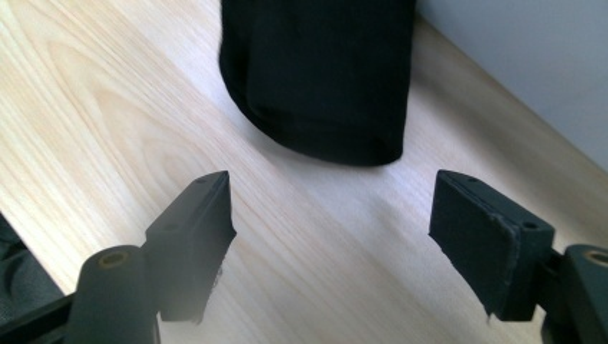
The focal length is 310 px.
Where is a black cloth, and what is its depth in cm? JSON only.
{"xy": [316, 53], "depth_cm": 11.1}
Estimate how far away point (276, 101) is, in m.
0.11
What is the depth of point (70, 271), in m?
0.14
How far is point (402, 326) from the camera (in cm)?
12.9
